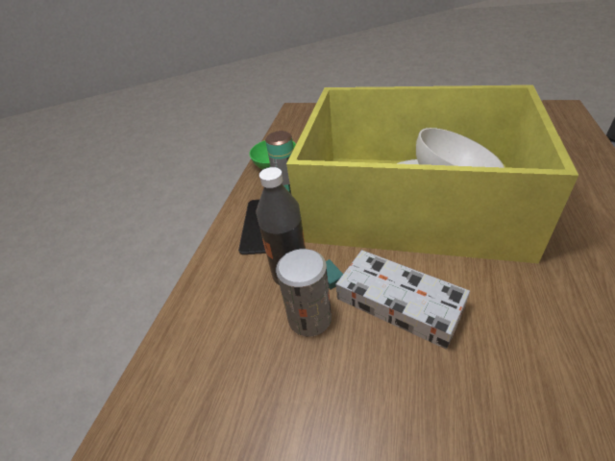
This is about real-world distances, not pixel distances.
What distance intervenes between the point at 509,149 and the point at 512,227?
0.950 feet

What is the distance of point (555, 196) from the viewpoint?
51.4 cm

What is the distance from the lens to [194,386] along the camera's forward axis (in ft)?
1.661

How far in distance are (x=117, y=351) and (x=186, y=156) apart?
4.482 feet

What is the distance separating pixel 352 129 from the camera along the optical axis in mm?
831

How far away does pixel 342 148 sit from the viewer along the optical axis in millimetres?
870

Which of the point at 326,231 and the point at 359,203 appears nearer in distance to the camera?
the point at 359,203

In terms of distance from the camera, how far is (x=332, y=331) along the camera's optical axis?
1.793 ft

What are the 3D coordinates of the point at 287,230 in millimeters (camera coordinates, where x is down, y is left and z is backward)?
(-1, 28, -536)

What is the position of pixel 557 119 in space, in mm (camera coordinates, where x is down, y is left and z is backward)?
(-276, -622, -926)

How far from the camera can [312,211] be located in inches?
25.09

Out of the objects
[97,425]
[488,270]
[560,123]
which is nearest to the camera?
[97,425]

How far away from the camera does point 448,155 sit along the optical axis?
0.764 m

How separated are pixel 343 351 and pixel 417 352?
0.101 m

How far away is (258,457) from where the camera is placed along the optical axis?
0.433 m

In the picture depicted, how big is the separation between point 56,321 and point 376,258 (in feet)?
4.740

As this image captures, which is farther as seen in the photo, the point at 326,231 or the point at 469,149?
the point at 469,149
